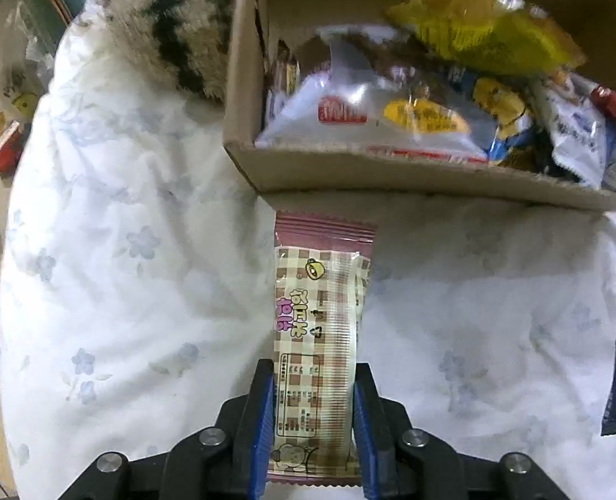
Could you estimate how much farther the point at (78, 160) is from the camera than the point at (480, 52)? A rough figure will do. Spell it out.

Fifty-eight millimetres.

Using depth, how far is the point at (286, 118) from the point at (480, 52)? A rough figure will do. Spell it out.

One hundred ten millimetres.

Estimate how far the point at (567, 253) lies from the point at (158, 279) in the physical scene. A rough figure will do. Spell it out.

Two hundred sixty-two millimetres.

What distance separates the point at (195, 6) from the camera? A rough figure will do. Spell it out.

One hundred seventy-three millimetres.

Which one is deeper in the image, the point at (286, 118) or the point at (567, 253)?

The point at (567, 253).

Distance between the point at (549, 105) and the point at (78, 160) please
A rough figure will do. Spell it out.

Three hundred one millimetres.

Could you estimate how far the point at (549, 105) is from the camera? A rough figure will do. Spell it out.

One hundred forty-three millimetres.

